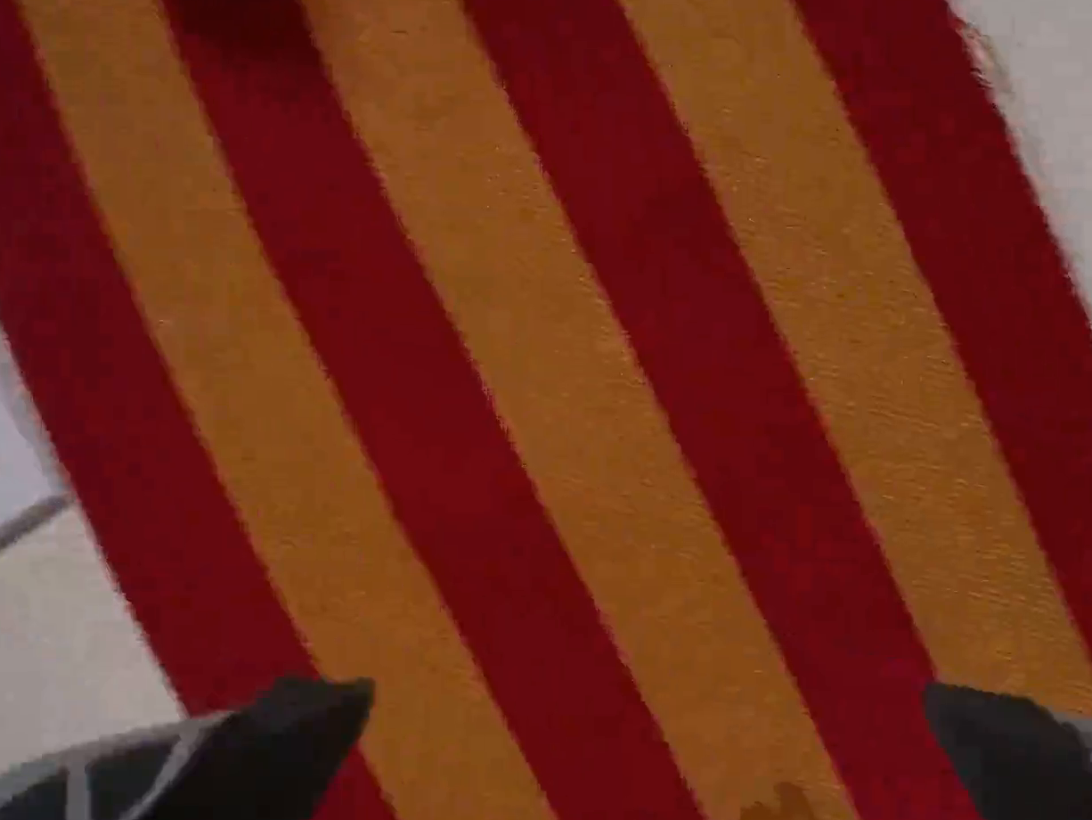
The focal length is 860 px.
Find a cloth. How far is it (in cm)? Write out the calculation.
Position in the image: (532, 283)
Edge pixels: (55, 445), (949, 13)
Size in pixels = √((949 − 55)² + (445 − 13)²) = 993 px
True size ≈ 33.6 cm
Distance = focal length × true size ÷ size in pixels = 860 × 33.6 ÷ 993 = 29.1 cm
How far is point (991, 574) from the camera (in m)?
0.298
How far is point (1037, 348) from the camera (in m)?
0.285
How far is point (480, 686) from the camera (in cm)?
30.4
